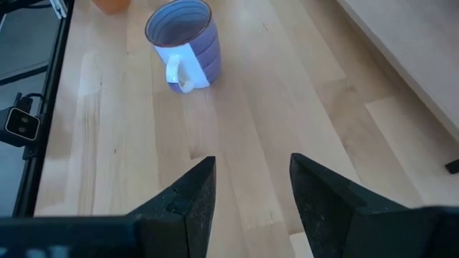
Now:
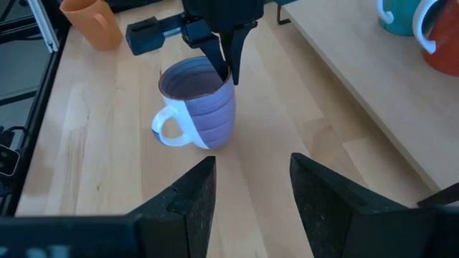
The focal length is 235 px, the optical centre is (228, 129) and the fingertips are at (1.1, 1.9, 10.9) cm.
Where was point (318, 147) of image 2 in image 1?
[337, 109]
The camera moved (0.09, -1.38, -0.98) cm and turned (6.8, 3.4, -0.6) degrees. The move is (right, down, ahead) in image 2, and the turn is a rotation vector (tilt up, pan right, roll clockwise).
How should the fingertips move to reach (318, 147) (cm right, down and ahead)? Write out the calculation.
Same point in image 1: (337, 109)
Lens distortion: small
Corrected for the turn = (337, 109) rotated by (-6.8, -3.4, 0.6) degrees = (320, 138)
Parallax in y = 138 - 147 = -9 px, too small to triangulate
Estimated depth ~ 31.7 cm
Right of the camera = (x - centre x) * depth / focal length = (318 - 228) * 31.7 / 235 = 12.1 cm
Down from the camera = (y - centre y) * depth / focal length = (147 - 129) * 31.7 / 235 = 2.4 cm
Offset = (right, down, depth) - fingertips = (12.1, 2.4, 31.7) - (1.1, 1.9, 10.9) = (11.0, 0.5, 20.8) cm
If I closed now, would that point be between the fingertips? no
